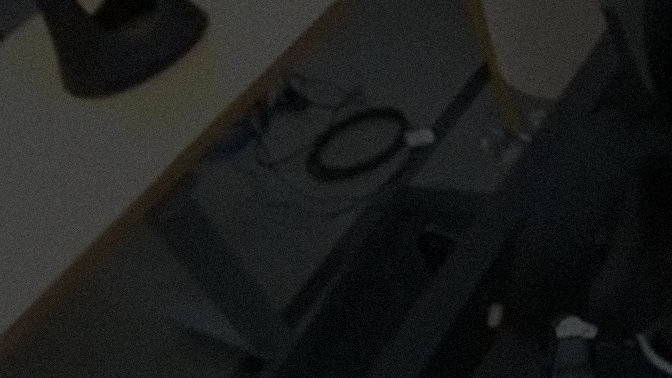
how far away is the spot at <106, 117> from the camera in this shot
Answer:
1.35 m.
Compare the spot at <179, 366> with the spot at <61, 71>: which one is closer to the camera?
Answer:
The spot at <61, 71>.
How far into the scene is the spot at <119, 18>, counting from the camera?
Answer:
1.49 m.
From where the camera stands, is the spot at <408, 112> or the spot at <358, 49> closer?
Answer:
The spot at <408, 112>.
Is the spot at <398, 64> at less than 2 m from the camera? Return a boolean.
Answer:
False
